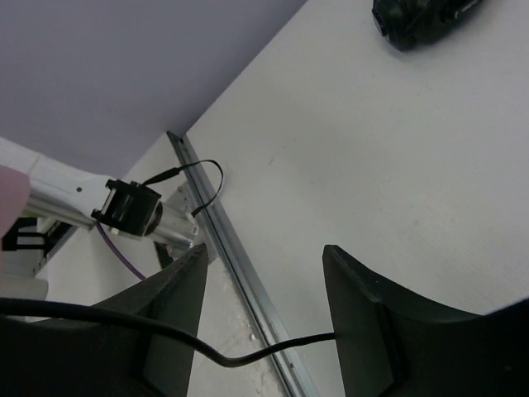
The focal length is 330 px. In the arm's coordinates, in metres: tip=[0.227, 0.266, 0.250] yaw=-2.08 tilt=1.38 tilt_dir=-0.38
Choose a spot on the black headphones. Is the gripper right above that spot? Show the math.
Black headphones: pixel (408, 22)
Where the gripper would land: (406, 321)
Gap right in the picture ≈ 0.090 m
Gap up in the picture ≈ 0.353 m
Picture right, in the arm's axes = (cos(yaw), sin(yaw)) = (cos(-2.08), sin(-2.08)) = (-0.487, -0.873)
Picture up, in the arm's axes = (-sin(yaw), cos(yaw)) = (0.873, -0.487)
Move = gap right × picture right + gap up × picture up = 0.090 × (-0.487, -0.873) + 0.353 × (0.873, -0.487) = (0.264, -0.250) m
Target = tip + move = (0.227, 0.266) + (0.264, -0.250) = (0.491, 0.016) m
Length of the move = √(0.264² + (-0.250)²) = 0.364 m
Lined up (within 0.02 m)? 0.364 ≥ 0.02, so no
